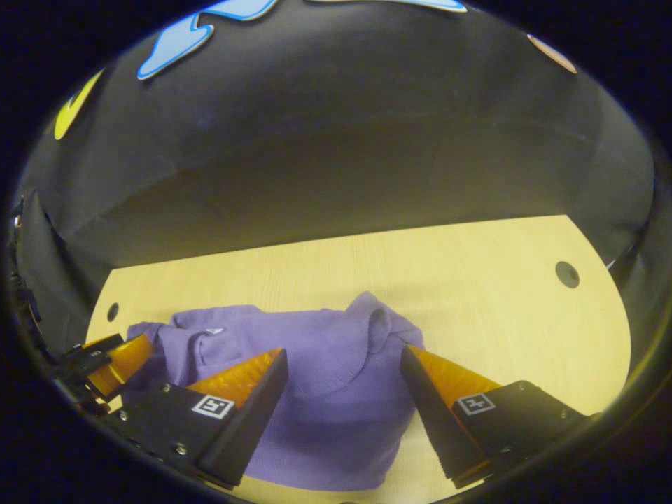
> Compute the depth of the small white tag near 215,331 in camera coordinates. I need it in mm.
Approximately 241 mm.
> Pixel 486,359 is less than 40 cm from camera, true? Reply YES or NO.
YES.
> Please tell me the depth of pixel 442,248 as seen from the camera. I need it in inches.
Approximately 12.2 in.
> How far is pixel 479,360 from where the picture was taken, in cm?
Approximately 18.1 cm.
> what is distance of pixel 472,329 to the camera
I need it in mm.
Approximately 212 mm.
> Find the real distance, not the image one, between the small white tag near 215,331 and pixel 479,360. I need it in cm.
Approximately 31.7 cm.
